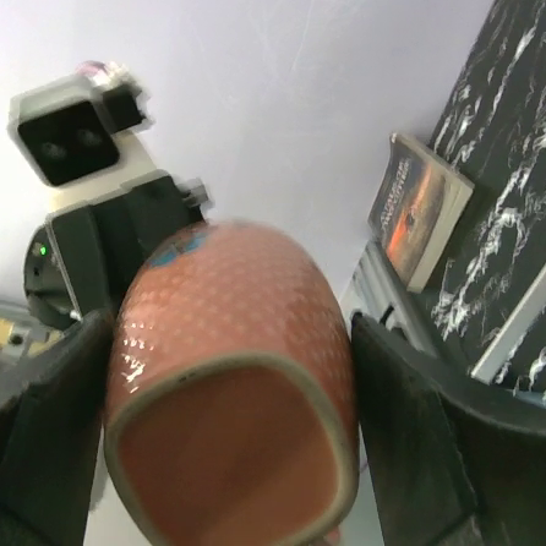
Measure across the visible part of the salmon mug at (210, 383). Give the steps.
True size ≈ 5.6 cm
Opposite edges: (108, 383), (353, 383)
Size in pixels = 353 − 108 = 245 px
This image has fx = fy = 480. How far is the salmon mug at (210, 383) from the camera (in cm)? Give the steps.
Distance from the camera = focal length × true size / size in pixels = 480 × 5.6 / 245 = 11.0 cm
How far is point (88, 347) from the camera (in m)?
0.109
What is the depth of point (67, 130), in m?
0.222
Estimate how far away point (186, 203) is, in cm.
21.7
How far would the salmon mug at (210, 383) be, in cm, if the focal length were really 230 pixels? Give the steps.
Distance from the camera = focal length × true size / size in pixels = 230 × 5.6 / 245 = 5.3 cm
